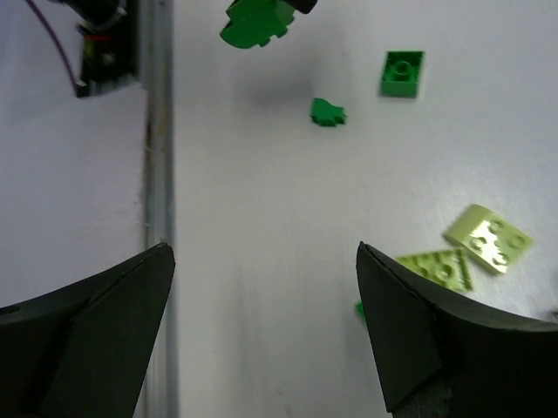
> Estimate the distance from the fingertips to the square green brick near [493, 241].
a) 52 millimetres
b) 334 millimetres
c) 179 millimetres
d) 96 millimetres
c) 179 millimetres
> From the camera, how far is the dark green lego near [402, 70]?
a) 297 millimetres
b) 592 millimetres
a) 297 millimetres
